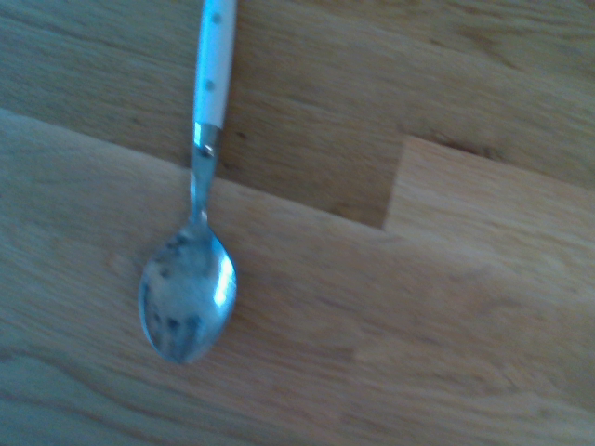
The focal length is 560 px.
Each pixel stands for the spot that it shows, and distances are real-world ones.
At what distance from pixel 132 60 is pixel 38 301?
13.0 cm

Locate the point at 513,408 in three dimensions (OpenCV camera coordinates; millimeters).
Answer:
(100, 89, 265)

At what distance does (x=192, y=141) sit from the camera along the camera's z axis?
287mm

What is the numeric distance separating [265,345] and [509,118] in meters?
0.17

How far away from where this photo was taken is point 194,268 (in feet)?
0.87

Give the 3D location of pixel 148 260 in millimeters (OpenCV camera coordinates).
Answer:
(-74, 21, 278)

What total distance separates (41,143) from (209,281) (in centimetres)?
11.4

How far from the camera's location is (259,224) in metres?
0.28

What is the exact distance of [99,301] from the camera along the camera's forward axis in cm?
27.5

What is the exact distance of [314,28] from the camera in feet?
0.98

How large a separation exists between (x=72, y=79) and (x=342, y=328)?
0.617 ft

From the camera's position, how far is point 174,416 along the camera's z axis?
0.27 m

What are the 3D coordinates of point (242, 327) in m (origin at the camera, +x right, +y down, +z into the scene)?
(-0.027, 0.053, 0.272)

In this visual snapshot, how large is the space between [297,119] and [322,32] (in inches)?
1.94

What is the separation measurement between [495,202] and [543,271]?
0.133ft

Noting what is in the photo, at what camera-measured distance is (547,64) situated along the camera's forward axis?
0.965 ft

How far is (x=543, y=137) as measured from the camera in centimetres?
28.8

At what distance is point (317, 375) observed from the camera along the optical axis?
26.8cm
